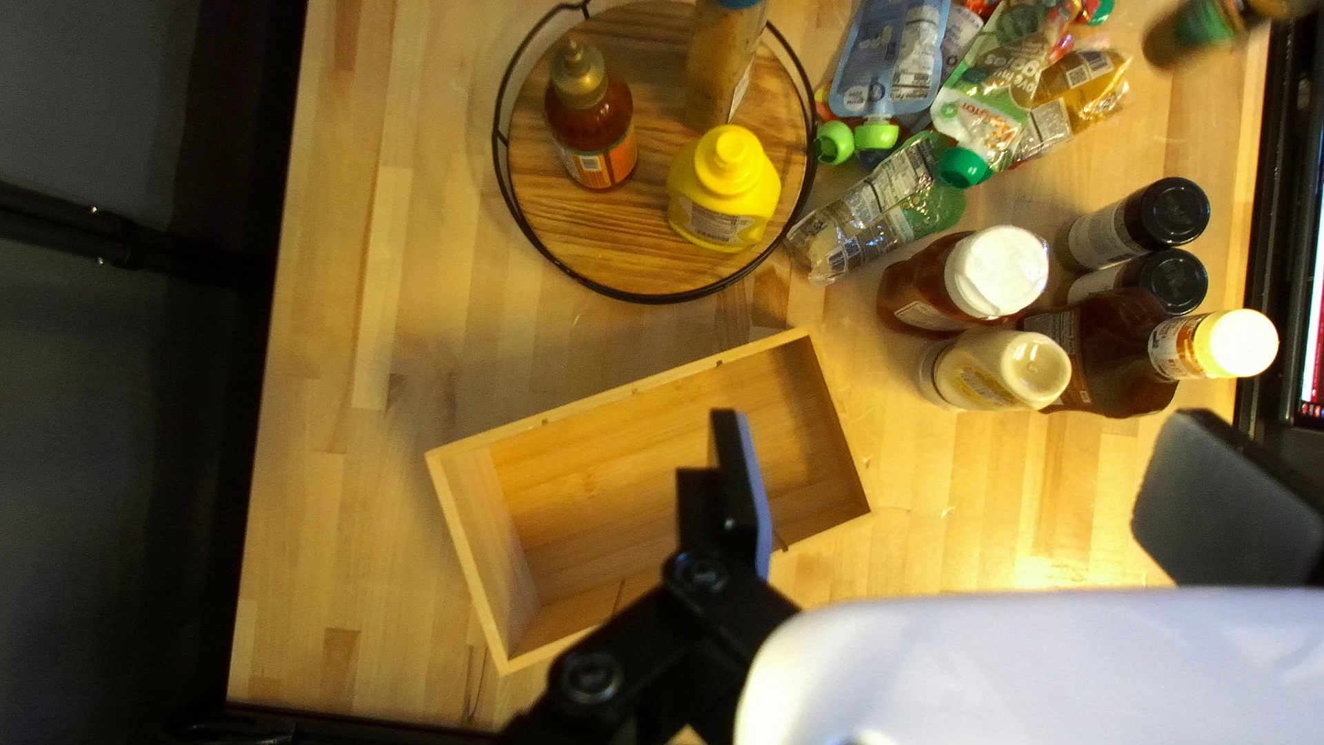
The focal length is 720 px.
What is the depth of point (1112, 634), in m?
0.076
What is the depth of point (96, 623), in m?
0.621
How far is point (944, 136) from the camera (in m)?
0.523
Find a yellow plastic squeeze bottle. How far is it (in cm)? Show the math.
Pixel: (724, 185)
Endpoints: (669, 169), (776, 204)
Size in pixels = √((776 − 669)² + (204 − 169)²) = 113 px
Physical size ≈ 6.9 cm
Distance from the camera = focal length × physical size / size in pixels = 720 × 6.9 / 113 = 44.0 cm
